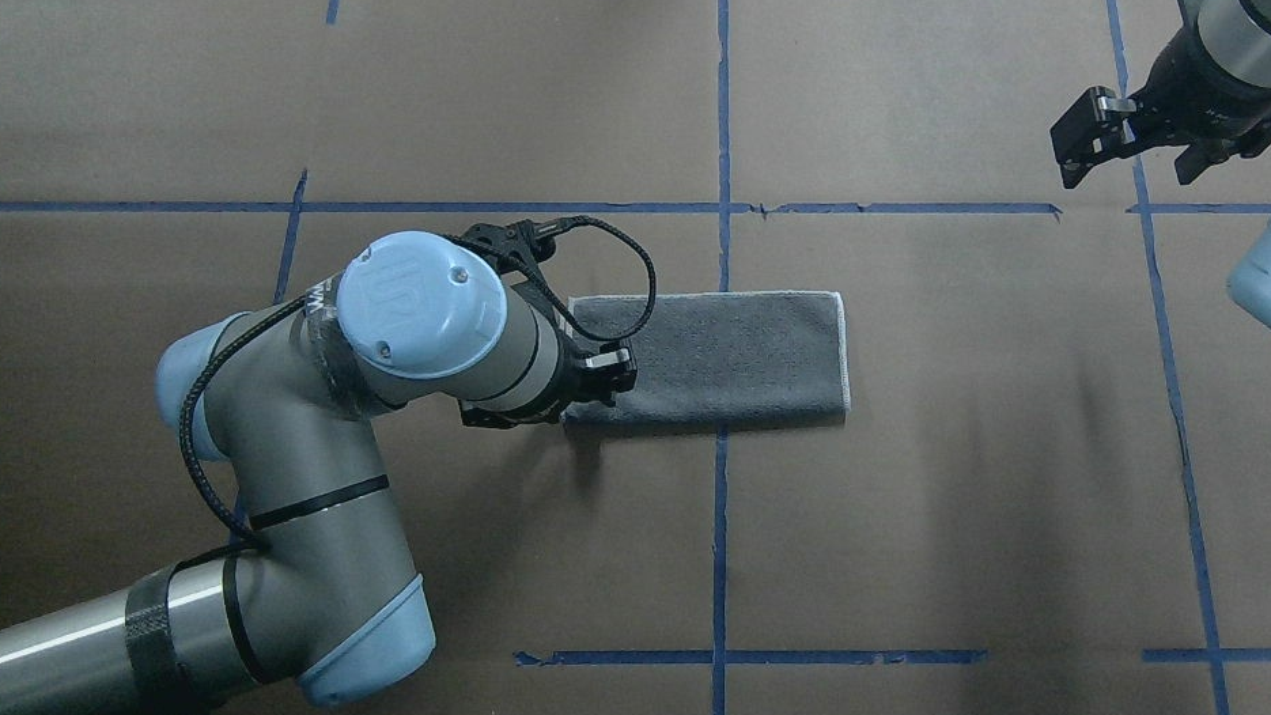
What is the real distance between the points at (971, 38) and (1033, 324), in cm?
31.5
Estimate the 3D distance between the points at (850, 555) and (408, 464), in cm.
38.1
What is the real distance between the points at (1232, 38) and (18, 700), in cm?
72.2
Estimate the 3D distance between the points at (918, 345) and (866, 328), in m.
0.05
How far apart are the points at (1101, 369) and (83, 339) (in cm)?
90.6
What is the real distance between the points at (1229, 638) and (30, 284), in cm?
107.9
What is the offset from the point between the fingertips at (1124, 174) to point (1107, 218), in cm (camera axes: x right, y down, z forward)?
5.1, 1.5, 17.0
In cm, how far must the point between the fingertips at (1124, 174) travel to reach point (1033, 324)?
17.9
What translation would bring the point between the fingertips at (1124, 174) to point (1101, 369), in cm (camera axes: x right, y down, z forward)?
2.8, 15.4, 12.3
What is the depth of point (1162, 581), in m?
0.78
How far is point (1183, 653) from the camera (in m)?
0.76
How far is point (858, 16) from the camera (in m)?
0.98
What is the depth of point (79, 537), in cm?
78.8
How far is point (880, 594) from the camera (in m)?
0.77
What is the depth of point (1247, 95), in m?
0.56
